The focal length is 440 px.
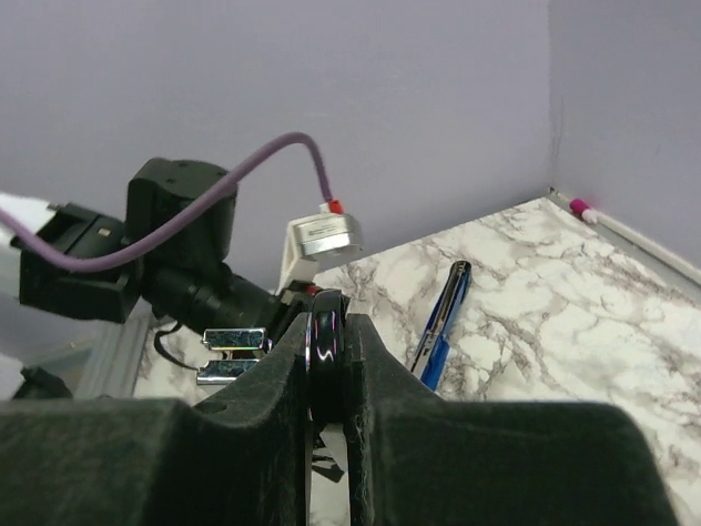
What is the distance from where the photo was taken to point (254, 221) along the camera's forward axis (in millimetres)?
696

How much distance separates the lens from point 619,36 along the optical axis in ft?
1.749

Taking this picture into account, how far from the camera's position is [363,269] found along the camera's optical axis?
27.74 inches

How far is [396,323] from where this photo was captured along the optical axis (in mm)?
586

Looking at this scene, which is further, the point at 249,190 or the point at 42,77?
the point at 249,190

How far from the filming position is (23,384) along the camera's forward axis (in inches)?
17.30

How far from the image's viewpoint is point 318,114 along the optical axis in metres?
0.634

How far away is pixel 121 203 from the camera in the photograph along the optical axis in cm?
63.5

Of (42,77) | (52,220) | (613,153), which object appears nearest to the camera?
(52,220)

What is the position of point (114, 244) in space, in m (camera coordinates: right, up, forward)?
(-0.175, 0.014, 0.323)

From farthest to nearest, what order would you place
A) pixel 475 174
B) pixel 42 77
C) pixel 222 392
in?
pixel 475 174, pixel 42 77, pixel 222 392

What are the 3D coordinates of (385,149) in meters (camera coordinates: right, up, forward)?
(0.055, 0.178, 0.684)

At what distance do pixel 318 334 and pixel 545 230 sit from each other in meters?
0.638

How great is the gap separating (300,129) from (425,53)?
0.210 meters

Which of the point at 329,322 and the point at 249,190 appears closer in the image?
the point at 329,322

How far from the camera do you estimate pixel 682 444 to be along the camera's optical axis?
0.376 metres

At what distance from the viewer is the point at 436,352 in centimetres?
51.0

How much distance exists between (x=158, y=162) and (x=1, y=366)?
299 millimetres

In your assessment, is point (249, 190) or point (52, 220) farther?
point (249, 190)

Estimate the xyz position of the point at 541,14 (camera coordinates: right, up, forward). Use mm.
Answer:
(281, 364, 635)

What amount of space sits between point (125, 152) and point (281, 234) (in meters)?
0.252

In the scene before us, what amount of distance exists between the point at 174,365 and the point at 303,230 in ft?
1.405

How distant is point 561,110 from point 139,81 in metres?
0.626
